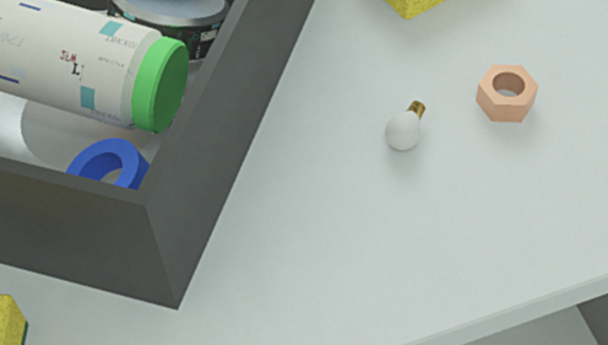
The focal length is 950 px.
please estimate depth for the nut seen at <511, 82>
(in cm) Leave out the unit.
Answer:
70.2
What's the depth to the bulb seen at <405, 127> in cm? Leave out the unit.
Answer:
66.2
Between pixel <596, 26> and pixel <506, 55>, what's the distance in cm? Leave out the unit.
Answer:
8.2
Does the camera see pixel <506, 55> from a shorter distance than pixel <49, 100>? Reply YES or NO.
Answer:
NO
What distance is pixel <11, 44> from the camera at in cm? Leave out the unit.
Answer:
61.8
Between pixel <596, 26> and pixel <191, 235>, which is nearer the lens?
Answer:
pixel <191, 235>
Say the depth of pixel <153, 17>. (in cm) Leave out the unit.
Answer:
65.8
